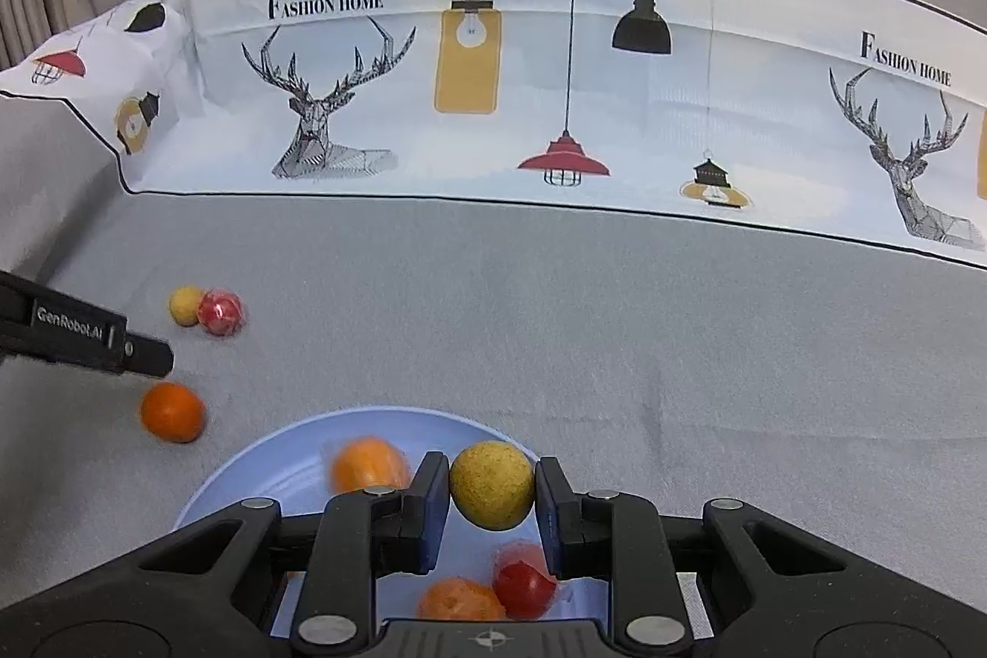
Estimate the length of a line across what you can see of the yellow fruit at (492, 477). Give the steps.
Physical size ≈ 2.2 cm
Endpoints: (492, 441), (492, 530)
Size in the image = 530 − 441 = 89 px
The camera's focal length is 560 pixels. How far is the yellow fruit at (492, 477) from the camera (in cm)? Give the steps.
Distance = focal length × physical size ÷ size in the image = 560 × 2.2 ÷ 89 = 13.8 cm
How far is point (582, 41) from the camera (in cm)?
47.3
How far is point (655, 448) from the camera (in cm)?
27.9
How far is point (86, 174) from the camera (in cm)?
39.7
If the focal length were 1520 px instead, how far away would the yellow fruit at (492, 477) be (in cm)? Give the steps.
Distance = focal length × physical size ÷ size in the image = 1520 × 2.2 ÷ 89 = 37.6 cm
